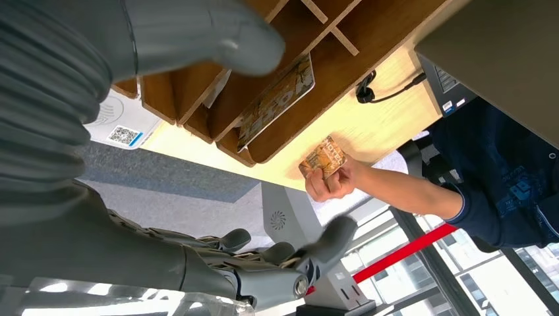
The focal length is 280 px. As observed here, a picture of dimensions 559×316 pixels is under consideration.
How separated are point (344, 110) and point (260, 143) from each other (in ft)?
0.783

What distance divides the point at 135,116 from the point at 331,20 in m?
0.196

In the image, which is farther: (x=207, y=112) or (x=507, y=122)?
(x=507, y=122)

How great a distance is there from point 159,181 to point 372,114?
161.0 centimetres

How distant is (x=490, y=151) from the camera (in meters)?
0.634

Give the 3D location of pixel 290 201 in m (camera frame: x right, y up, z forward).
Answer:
(0.053, -0.182, 1.320)

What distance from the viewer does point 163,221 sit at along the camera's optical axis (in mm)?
2210

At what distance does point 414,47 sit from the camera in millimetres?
332

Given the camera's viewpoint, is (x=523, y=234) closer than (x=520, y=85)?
No

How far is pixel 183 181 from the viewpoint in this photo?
5.982 ft

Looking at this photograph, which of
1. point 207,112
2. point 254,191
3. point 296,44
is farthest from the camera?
point 254,191

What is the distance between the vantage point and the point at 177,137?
0.333 m

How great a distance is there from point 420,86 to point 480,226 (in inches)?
15.60

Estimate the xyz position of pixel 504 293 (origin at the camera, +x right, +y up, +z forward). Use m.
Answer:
(2.131, -1.249, 2.654)

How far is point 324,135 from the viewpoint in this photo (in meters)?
0.435

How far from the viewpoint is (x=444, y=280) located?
2.265 meters

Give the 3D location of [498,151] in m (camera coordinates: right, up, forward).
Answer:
(0.490, 0.023, 0.628)

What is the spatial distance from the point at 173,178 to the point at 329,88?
5.745 ft

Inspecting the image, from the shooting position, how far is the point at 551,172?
1.857ft

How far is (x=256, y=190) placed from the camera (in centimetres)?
219.5

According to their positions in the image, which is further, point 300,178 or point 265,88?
point 300,178

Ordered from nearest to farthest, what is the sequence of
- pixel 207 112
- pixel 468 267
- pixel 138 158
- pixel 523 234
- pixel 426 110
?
pixel 207 112 → pixel 426 110 → pixel 523 234 → pixel 138 158 → pixel 468 267

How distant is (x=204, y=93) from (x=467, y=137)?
732 mm
